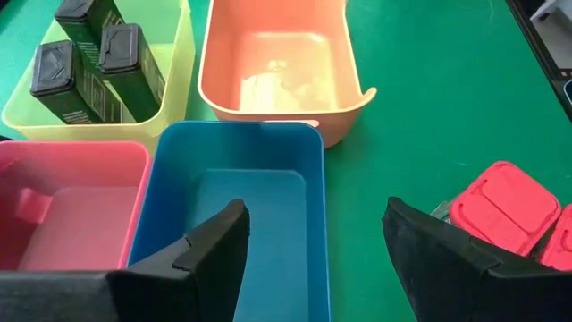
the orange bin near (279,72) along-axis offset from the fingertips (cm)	26.8
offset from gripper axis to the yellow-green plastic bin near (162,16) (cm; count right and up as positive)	(-16.0, +10.4)
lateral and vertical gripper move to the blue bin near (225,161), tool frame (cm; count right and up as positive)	(-7.0, -3.4)
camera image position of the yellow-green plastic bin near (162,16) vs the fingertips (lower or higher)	higher
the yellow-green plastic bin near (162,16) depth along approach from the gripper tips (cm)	28.0
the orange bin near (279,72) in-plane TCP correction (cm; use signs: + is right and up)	(-2.2, +4.0)
